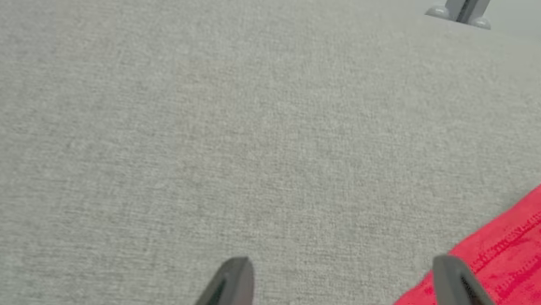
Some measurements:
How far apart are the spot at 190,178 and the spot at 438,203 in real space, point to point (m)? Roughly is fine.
around 0.12 metres
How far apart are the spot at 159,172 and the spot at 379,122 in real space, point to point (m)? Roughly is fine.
around 0.12 metres
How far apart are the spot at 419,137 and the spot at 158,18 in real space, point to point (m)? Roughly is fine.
around 0.18 metres
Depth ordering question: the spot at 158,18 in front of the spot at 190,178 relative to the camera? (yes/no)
no
